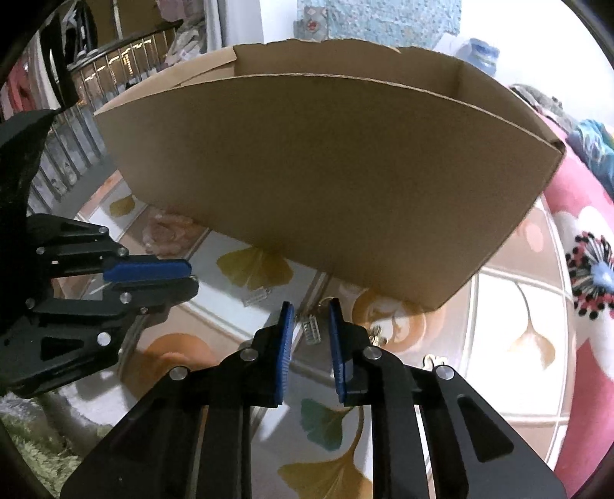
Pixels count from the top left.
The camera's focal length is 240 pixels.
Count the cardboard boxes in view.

There is one cardboard box in view.

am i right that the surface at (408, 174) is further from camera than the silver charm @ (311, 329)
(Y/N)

N.

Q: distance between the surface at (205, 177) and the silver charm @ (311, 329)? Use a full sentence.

The distance of the surface at (205, 177) from the silver charm @ (311, 329) is about 3.9 in.

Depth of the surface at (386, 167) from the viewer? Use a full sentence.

The distance between the lens and the surface at (386, 167) is 2.6 in.

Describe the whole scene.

An open brown cardboard container sits on a surface patterned with tiles, leaves and cups, with small shiny metallic pieces lying in front of it. Black gripper parts with blue tips reach in from the bottom and left. Behind are a metal railing with clothes hanging near it and, on the right, a pink floral fabric.

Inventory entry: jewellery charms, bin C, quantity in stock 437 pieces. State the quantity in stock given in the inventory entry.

The quantity in stock is 437 pieces.

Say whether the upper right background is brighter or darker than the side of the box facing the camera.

The upper right background is brighter than the side of the box facing the camera.

